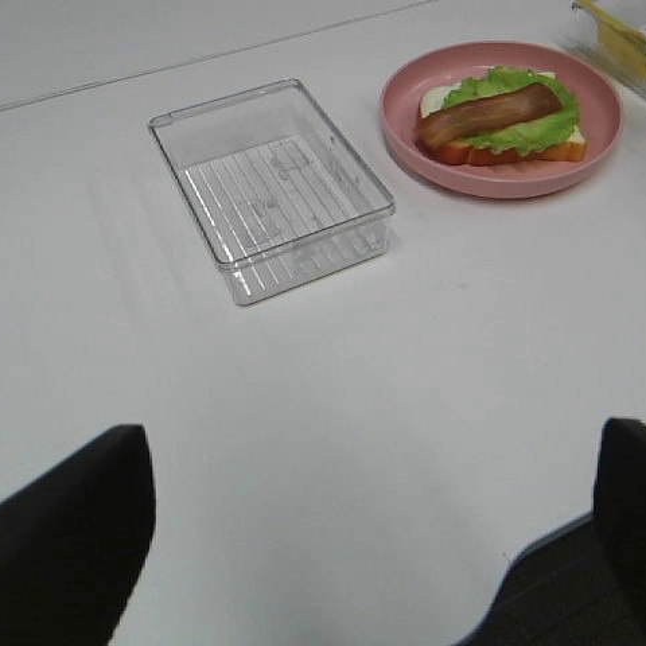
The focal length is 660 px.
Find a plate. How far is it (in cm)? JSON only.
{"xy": [446, 66], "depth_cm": 63.7}
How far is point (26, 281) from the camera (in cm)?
49.3
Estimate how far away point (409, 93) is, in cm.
61.7
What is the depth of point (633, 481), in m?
0.106
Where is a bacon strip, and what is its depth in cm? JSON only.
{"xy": [493, 113], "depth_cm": 55.4}
